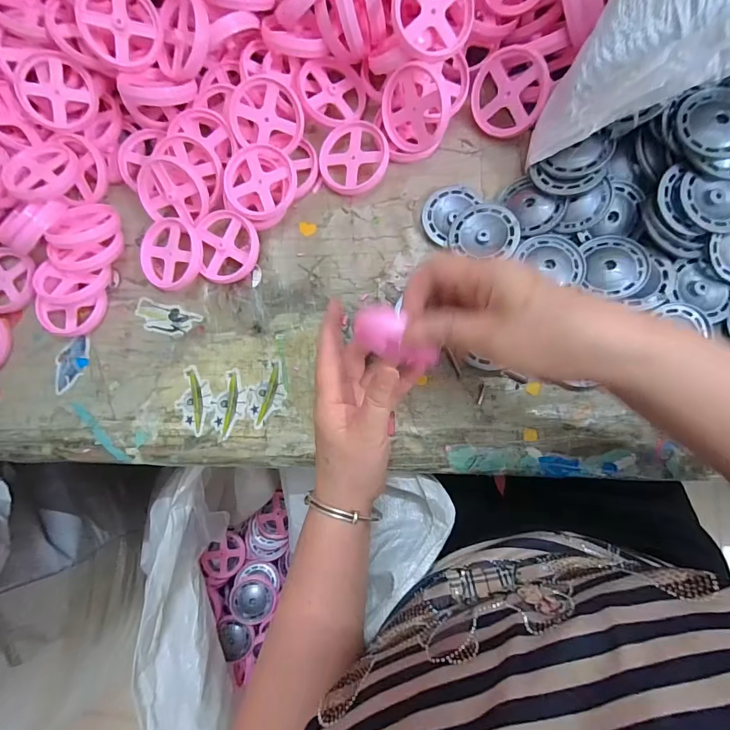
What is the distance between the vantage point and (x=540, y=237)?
1.155 feet

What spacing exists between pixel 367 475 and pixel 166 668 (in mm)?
349

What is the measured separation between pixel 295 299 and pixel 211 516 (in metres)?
0.248

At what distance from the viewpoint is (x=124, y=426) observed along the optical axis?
0.372 metres

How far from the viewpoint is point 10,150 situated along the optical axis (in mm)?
397

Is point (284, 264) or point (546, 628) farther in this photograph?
point (284, 264)

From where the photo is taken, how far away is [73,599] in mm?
494

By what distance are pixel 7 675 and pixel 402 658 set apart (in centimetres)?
43.0

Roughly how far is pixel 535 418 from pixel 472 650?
18.3cm

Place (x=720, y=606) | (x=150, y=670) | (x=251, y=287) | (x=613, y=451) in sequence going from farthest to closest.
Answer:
(x=150, y=670) → (x=251, y=287) → (x=613, y=451) → (x=720, y=606)

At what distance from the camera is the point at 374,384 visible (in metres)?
0.279

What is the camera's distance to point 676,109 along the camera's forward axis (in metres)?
0.321

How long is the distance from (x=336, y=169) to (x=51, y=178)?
0.862 feet

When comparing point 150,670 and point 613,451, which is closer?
point 613,451

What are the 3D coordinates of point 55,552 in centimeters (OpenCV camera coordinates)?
(-37.3, 22.6, 48.5)

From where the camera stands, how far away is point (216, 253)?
379mm

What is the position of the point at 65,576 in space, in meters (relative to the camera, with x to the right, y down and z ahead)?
(-0.355, 0.250, 0.477)

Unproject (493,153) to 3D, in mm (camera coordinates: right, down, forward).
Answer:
(118, -194, 383)

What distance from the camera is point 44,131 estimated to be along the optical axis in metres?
0.404

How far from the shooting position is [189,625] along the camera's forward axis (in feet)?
1.438

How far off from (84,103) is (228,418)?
1.083ft

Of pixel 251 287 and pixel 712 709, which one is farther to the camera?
pixel 251 287

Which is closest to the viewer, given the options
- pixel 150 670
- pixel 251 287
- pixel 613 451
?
pixel 613 451
